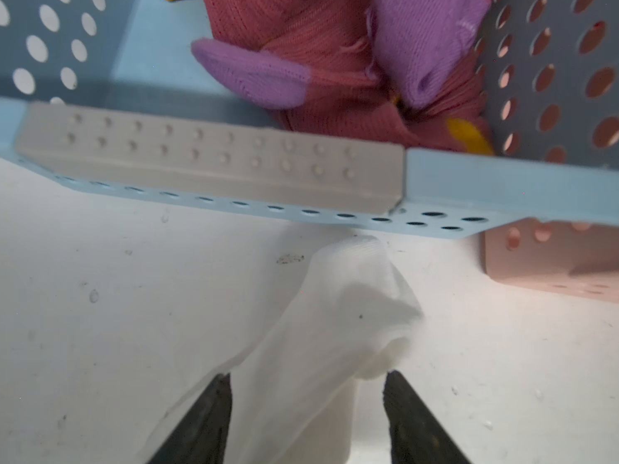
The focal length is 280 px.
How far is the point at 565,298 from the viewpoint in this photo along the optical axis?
5.55 inches

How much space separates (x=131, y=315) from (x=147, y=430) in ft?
0.149

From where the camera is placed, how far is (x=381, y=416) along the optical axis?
0.408 ft

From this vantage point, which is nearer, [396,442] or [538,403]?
[396,442]

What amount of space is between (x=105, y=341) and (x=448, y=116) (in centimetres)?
17.0

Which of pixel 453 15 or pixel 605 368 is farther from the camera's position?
pixel 605 368

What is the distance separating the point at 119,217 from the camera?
0.449 ft

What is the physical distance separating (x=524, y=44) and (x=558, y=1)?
14 mm

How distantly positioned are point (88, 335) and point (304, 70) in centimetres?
14.1

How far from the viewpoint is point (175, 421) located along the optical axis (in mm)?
118

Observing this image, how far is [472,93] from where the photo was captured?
0.118 m

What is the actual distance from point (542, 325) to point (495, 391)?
38 millimetres

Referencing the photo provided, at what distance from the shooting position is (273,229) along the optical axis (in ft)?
0.458

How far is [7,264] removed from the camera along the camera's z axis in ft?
0.423

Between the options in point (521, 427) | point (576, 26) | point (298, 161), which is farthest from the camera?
point (521, 427)

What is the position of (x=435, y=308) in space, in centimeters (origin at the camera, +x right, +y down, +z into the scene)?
(6.0, 3.4, 13.6)

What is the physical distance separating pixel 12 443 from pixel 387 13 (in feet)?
0.693

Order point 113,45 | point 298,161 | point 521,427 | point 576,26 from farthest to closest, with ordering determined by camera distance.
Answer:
1. point 113,45
2. point 521,427
3. point 576,26
4. point 298,161

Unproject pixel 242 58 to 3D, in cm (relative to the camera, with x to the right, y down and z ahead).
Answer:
(-2.5, -6.1, 10.3)

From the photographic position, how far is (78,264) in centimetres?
13.1

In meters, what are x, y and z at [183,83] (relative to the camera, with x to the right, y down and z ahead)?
(-0.070, -0.077, 0.152)

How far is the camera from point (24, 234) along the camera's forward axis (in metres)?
0.132
